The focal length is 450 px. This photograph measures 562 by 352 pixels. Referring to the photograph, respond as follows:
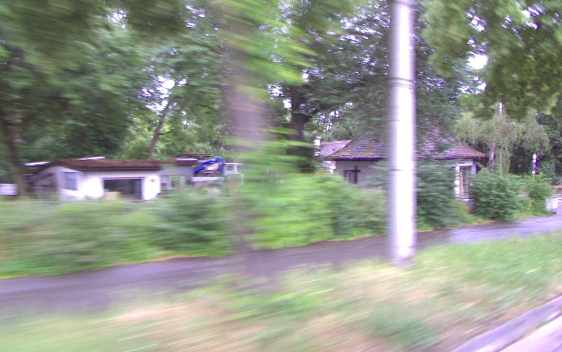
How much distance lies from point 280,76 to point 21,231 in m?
5.20

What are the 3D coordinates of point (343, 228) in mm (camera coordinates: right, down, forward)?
(1480, 1209, 10844)

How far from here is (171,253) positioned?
7.75 metres

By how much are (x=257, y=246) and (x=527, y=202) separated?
661 inches

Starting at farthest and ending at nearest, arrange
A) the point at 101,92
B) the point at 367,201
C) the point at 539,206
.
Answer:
the point at 539,206 → the point at 101,92 → the point at 367,201

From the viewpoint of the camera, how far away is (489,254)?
7.51m

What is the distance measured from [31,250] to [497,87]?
14760 mm

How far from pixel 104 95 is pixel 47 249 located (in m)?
10.5

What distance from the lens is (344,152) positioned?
100ft

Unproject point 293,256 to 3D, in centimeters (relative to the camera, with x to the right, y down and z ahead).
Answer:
(21, 138, 800)

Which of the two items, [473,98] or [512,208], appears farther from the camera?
[512,208]

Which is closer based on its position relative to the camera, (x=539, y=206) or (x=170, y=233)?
(x=170, y=233)

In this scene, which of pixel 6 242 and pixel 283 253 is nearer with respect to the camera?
pixel 6 242

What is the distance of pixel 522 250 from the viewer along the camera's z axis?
25.7 ft

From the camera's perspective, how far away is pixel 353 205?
11.2 m

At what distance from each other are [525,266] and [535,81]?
30.9ft

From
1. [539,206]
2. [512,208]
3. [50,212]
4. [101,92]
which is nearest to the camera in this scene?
[50,212]

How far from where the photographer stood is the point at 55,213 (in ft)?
23.6

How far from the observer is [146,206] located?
9020 mm

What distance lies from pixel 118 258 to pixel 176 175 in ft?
58.8

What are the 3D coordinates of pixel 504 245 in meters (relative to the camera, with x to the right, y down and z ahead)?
(4.35, 1.31, 9.05)

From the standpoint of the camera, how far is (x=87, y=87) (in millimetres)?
16361

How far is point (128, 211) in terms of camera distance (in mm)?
7955
